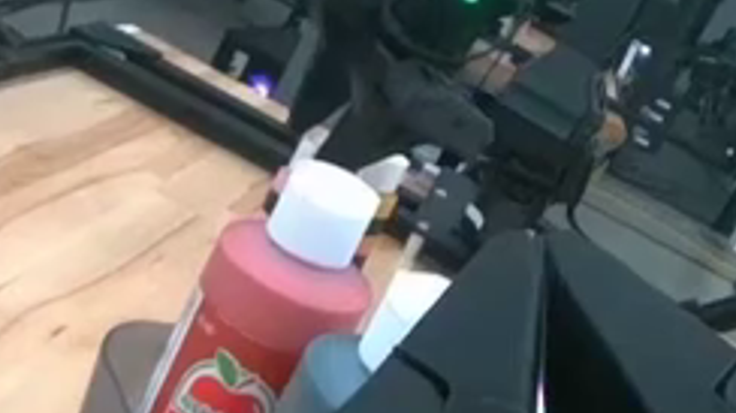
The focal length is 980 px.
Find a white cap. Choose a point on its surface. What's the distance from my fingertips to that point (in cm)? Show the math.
Where the fingertips would meet: at (555, 261), depth ~ 11.0 cm
White cap: at (327, 203), depth ~ 27.4 cm
Ahead = object depth - fingertip depth = 27.4 - 11.0 = 16.4 cm
Right of the fingertips ~ -4.9 cm
Down from the fingertips ~ 1.2 cm
Distance = sqrt(ahead**2 + right**2 + down**2) = sqrt(16.4**2 + (-4.9)**2 + 1.2**2) = 17.2 cm
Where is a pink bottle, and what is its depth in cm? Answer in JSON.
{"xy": [282, 296], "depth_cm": 26.2}
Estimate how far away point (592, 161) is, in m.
0.763
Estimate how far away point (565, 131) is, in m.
0.725
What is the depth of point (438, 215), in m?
0.770
